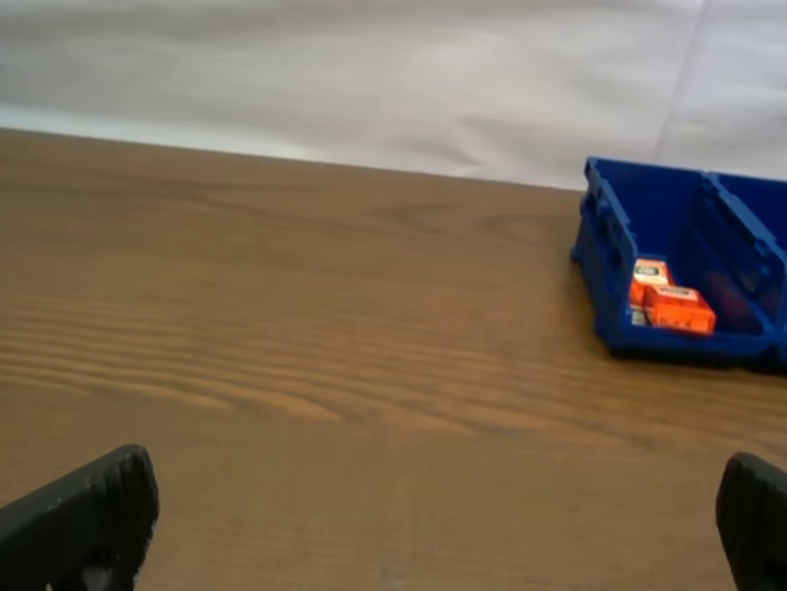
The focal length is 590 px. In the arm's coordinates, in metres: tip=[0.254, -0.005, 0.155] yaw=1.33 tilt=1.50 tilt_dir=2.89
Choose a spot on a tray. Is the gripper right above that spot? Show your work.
Tray: pixel (780, 280)
Where the gripper would land: below the image
Error right in the image ≈ 0.211 m
Error up in the image ≈ 0.248 m
Image right, in the arm's axes = (cos(yaw), sin(yaw)) = (cos(1.33), sin(1.33)) = (0.238, 0.971)
Image up, in the arm's axes = (-sin(yaw), cos(yaw)) = (-0.971, 0.238)
Move = error right × image right + error up × image up = 0.211 × (0.238, 0.971) + 0.248 × (-0.971, 0.238) = (-0.191, 0.264) m
New position = tip + move = (0.254, -0.005) + (-0.191, 0.264) = (0.063, 0.259) m
Distance to move = √((-0.191)² + 0.264²) = 0.326 m
Lined up (within 0.02 m)? 0.326 ≥ 0.02, so no
